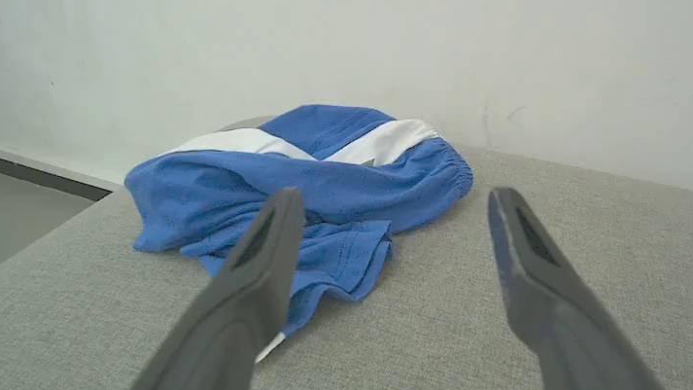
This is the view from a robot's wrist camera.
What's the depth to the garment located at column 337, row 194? 32.9 centimetres
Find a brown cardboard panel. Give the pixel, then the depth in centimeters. no brown cardboard panel in this image
